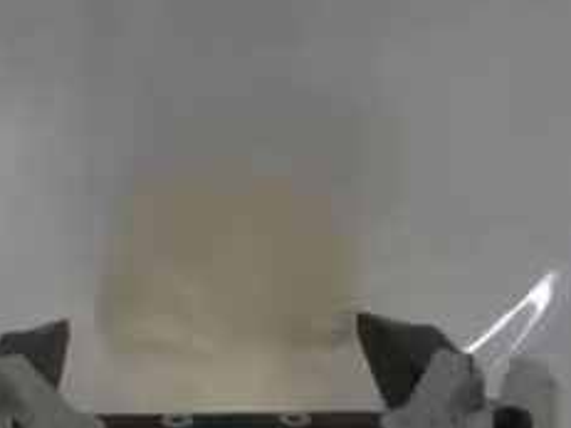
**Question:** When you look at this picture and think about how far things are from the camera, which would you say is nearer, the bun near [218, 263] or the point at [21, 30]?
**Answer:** The point at [21, 30]

